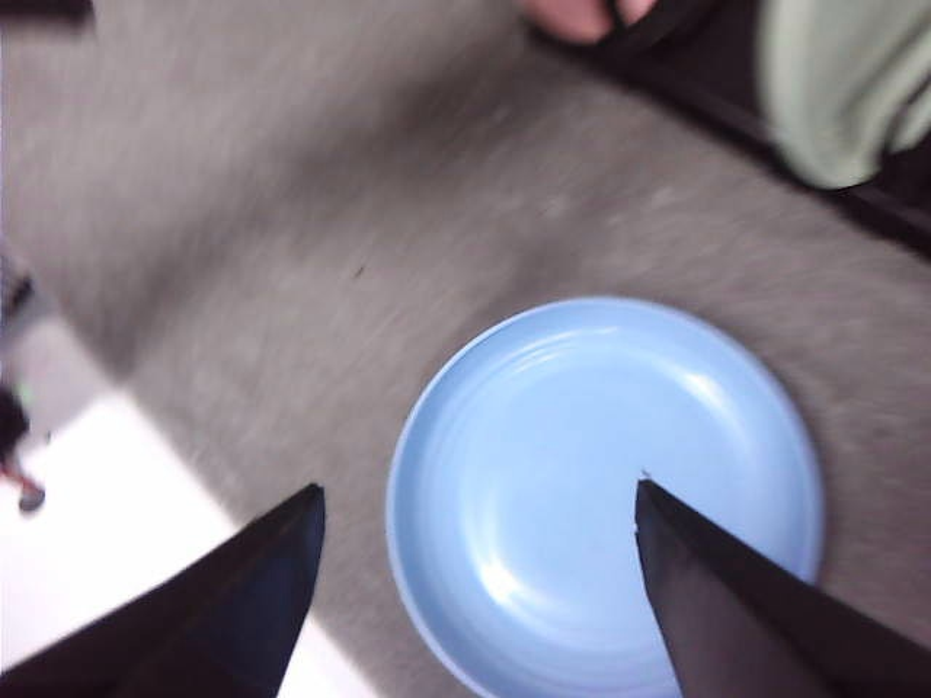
Query: Are my finger tips less than 12 inches off from the blue plate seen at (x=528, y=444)?
Result: yes
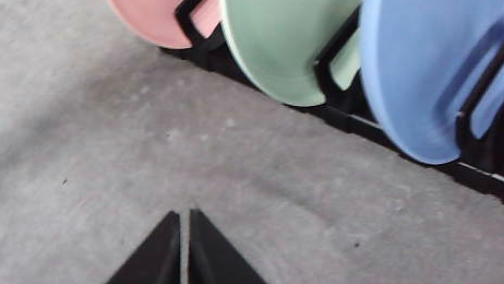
Query: Are my finger tips less than 22 inches off from the blue plate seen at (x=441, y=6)?
Result: yes
